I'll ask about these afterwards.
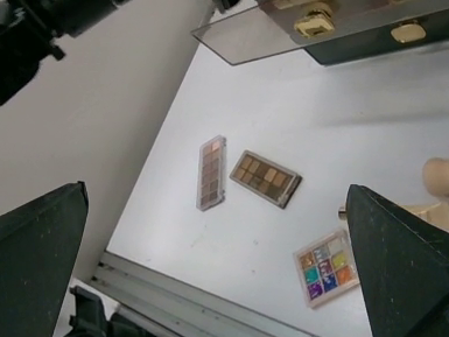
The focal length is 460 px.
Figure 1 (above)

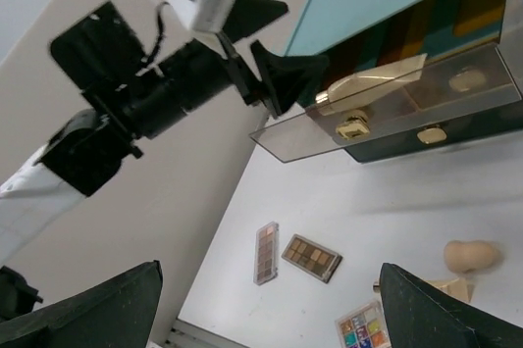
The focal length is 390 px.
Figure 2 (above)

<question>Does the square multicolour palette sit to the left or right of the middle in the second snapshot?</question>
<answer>Right.</answer>
